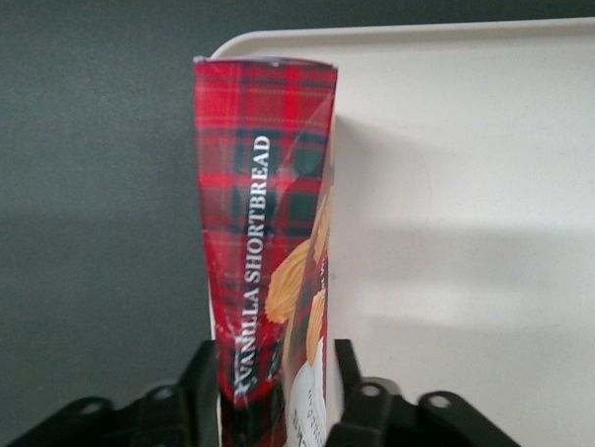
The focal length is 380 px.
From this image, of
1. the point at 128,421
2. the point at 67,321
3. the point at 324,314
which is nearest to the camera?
the point at 128,421

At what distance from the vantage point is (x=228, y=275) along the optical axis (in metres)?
0.11

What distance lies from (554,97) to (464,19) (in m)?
0.06

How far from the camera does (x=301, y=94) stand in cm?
10.5

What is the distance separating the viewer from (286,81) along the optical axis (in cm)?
10.4

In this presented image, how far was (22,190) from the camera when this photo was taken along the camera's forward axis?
0.22 meters

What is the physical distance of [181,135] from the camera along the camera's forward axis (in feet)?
0.69

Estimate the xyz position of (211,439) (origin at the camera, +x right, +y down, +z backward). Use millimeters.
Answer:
(-49, 123, -215)

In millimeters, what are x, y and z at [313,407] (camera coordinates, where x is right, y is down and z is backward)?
(6, 72, -148)

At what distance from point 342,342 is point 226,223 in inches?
3.03

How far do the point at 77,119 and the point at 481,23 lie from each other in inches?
8.57

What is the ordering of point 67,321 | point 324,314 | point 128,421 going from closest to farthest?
1. point 128,421
2. point 324,314
3. point 67,321

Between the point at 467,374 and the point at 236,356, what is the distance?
16.6 cm

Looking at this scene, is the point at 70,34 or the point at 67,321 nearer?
the point at 70,34

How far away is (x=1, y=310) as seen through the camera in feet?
0.74

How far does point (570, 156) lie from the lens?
0.20 metres

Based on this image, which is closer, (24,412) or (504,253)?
(504,253)

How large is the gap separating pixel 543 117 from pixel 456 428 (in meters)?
0.17

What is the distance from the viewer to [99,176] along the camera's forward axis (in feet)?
0.70

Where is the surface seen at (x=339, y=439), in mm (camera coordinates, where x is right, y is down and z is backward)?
(10, 49, -85)

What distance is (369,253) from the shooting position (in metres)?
0.21

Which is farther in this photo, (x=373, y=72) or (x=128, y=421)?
(x=373, y=72)

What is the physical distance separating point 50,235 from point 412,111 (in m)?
0.21
